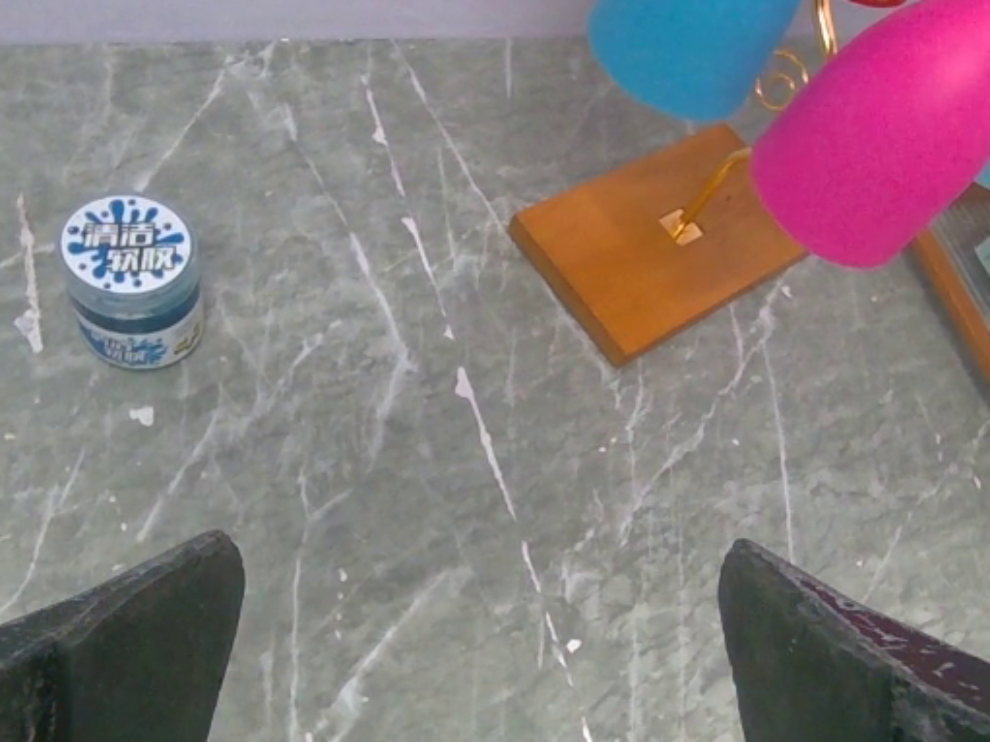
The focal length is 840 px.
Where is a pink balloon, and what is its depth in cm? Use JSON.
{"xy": [880, 140], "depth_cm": 32.8}
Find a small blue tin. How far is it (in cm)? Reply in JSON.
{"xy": [128, 243], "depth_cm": 40.1}
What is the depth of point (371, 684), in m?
0.415
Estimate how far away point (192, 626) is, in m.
0.127
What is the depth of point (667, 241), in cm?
56.6
